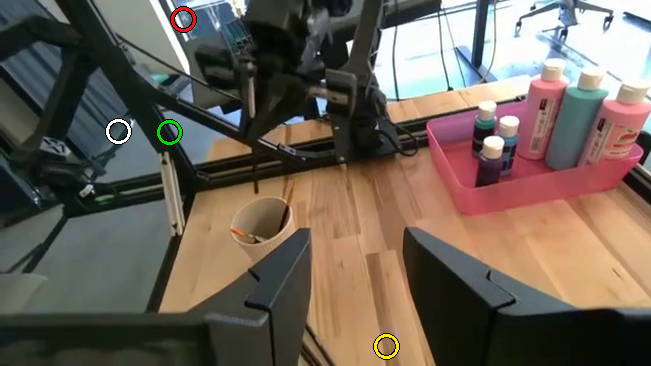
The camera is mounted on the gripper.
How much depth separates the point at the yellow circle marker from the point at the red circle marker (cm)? 272.6
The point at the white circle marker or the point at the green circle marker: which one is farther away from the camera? point at the white circle marker
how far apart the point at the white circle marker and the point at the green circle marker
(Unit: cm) 271.8
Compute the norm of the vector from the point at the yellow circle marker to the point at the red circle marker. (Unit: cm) 355.7
